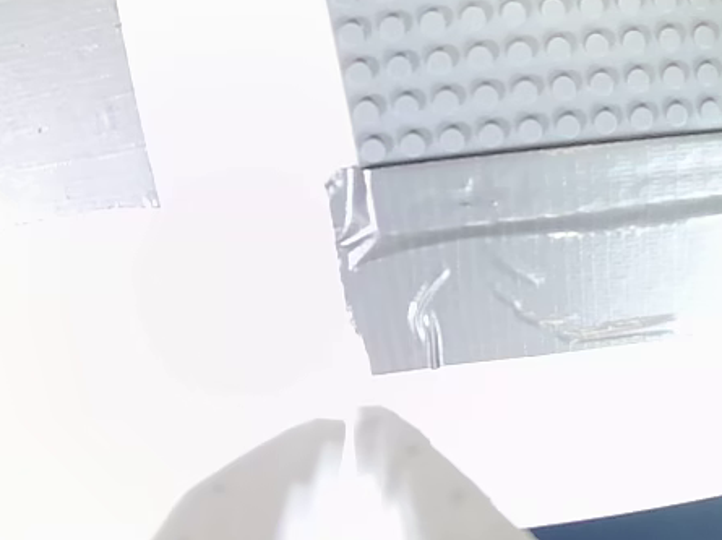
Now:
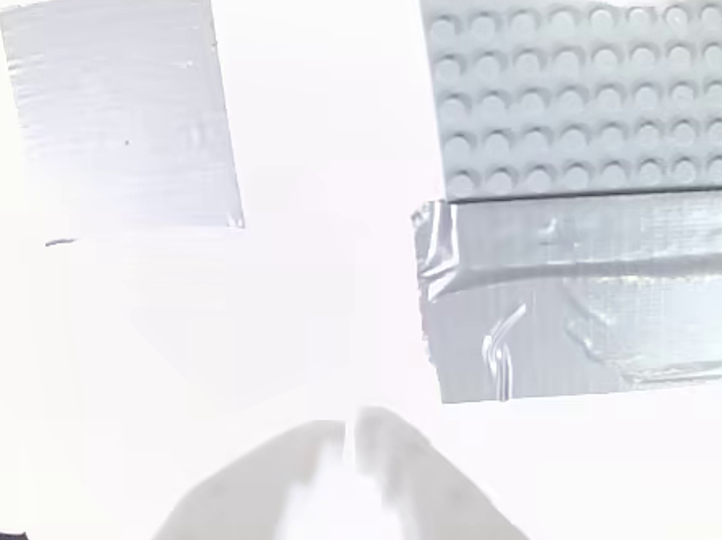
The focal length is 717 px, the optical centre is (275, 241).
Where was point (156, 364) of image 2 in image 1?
[85, 350]
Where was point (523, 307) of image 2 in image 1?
[447, 271]
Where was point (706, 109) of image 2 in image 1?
[624, 57]
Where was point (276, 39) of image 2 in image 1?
[177, 15]
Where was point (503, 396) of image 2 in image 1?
[434, 363]
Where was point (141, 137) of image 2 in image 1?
[53, 122]
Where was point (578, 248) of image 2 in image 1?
[499, 207]
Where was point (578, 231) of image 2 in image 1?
[497, 189]
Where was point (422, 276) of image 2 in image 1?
[341, 245]
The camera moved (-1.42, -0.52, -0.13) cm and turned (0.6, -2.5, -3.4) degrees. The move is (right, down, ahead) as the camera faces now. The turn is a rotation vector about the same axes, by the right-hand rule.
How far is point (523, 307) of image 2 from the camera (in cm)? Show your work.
Same point in image 1: (447, 271)
Lens distortion: too large to triangulate
Depth by eye ~ 19.2 cm
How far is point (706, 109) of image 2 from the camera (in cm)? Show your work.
Same point in image 1: (624, 57)
Lens distortion: too large to triangulate
Depth by eye ~ 16.5 cm
